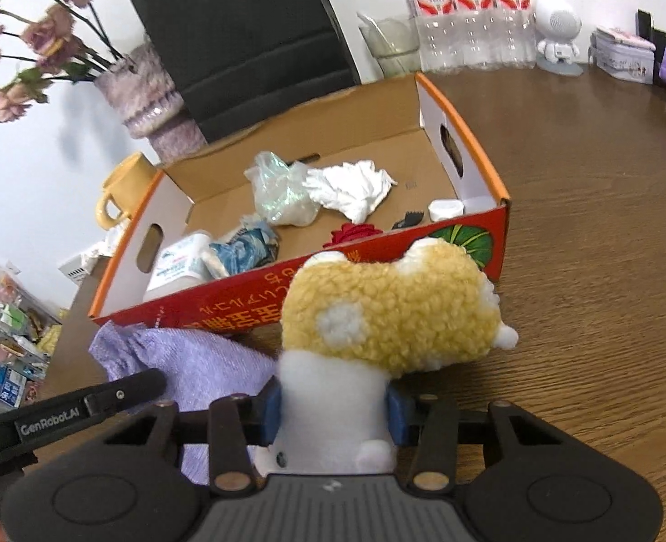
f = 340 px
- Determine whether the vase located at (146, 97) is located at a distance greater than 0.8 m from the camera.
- no
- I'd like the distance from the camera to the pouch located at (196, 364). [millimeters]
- approx. 195 mm
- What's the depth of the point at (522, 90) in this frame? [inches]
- approx. 14.7 in
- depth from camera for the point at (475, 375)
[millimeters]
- approx. 184 mm
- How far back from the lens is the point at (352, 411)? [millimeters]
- approx. 107 mm
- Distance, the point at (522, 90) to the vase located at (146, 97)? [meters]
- approx. 0.565 m
